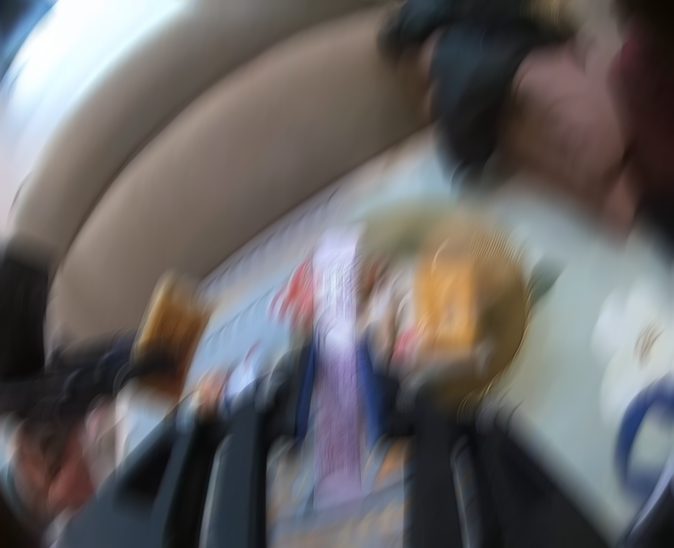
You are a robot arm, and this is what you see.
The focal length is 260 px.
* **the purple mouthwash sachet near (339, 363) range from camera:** 11.9 cm
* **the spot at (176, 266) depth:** 50.4 cm
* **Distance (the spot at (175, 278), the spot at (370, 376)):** 57.0 cm
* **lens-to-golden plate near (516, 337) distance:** 19.3 cm
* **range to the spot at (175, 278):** 51.5 cm
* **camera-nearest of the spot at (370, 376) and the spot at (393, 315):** The spot at (370, 376)
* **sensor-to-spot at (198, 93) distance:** 37.6 cm
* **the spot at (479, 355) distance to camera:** 21.8 cm
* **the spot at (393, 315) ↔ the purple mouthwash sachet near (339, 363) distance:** 16.3 cm
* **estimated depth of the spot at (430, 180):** 46.2 cm
